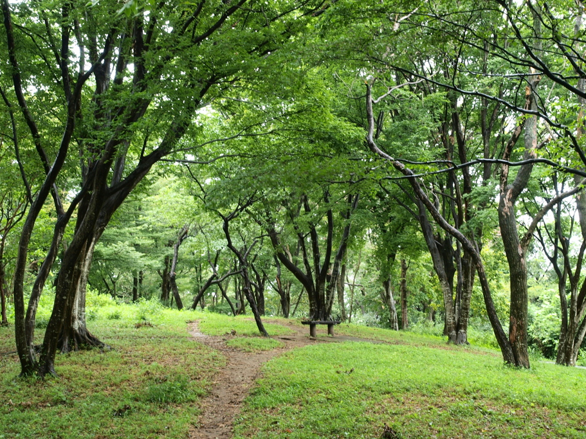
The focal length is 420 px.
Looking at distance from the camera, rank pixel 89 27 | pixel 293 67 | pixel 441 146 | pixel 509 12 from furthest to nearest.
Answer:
1. pixel 441 146
2. pixel 293 67
3. pixel 89 27
4. pixel 509 12

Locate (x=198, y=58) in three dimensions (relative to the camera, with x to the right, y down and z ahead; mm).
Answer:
(-1526, -2595, 6785)

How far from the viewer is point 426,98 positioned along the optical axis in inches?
469

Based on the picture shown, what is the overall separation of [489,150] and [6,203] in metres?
15.5

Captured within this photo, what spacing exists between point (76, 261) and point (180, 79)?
11.4ft

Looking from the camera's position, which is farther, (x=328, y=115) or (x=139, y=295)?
(x=139, y=295)

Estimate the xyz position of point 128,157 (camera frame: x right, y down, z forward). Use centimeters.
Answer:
(-429, -163, 1099)

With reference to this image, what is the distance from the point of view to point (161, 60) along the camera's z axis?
6818 mm

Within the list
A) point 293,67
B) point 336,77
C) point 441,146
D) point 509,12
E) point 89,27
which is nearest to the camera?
point 509,12

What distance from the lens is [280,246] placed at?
1563cm

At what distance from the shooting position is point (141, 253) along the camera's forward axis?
23254 millimetres

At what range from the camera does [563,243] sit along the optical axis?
43.0 feet

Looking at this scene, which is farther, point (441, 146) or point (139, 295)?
point (139, 295)

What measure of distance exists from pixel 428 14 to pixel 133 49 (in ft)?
19.9

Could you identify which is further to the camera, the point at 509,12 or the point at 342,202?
the point at 342,202

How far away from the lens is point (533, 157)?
8.56 metres

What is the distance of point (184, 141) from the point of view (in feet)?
35.0

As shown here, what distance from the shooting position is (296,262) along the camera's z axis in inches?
748

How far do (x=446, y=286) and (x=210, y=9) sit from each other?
1168 centimetres

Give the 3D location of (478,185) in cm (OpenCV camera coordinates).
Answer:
(628, -115, 1419)

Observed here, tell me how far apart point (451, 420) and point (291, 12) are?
7710mm

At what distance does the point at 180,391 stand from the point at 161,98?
15.5 ft

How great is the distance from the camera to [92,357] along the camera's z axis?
8.53 m
